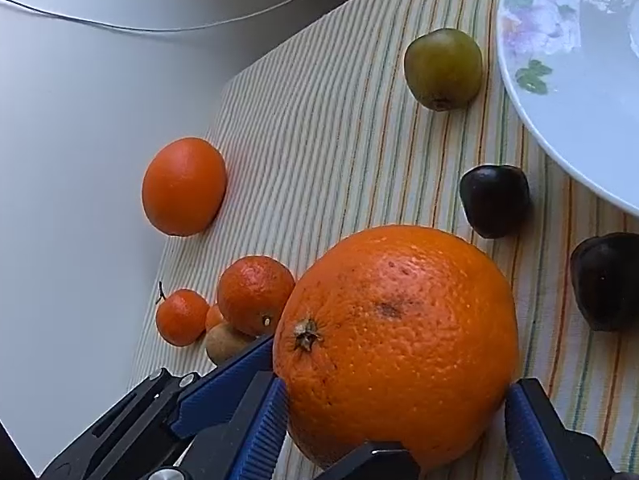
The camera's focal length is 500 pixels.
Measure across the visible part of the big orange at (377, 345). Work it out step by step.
Physical size ≈ 6.1 cm
Endpoints: (274, 341), (517, 352)
Size in pixels = √((517 - 274)² + (352 - 341)²) = 243 px
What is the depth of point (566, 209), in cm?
14.7
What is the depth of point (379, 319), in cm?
11.0
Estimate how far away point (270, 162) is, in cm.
31.6
